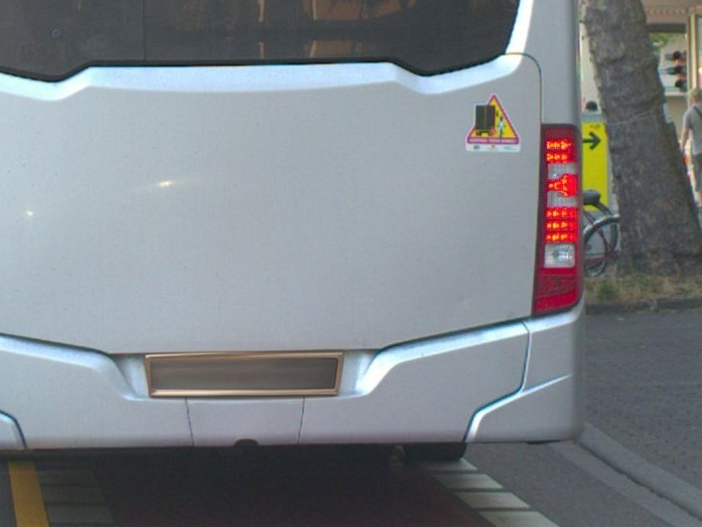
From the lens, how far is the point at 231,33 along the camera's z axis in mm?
11561

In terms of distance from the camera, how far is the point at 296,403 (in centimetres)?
1147

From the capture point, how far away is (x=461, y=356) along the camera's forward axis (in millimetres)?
11718

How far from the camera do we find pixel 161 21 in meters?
11.6

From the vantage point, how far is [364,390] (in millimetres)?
11681

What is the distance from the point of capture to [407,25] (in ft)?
38.1

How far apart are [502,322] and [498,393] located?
247 millimetres

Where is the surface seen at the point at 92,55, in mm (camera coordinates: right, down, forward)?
(-901, -721, 11578)

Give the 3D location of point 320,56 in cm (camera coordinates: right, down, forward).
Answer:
(-11, -71, 1159)

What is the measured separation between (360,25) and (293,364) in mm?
1196

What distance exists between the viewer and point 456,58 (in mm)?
11609

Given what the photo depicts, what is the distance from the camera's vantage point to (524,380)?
38.5ft

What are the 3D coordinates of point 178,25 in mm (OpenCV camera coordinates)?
(-597, -818, 11539)

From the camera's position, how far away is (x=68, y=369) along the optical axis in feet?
37.9
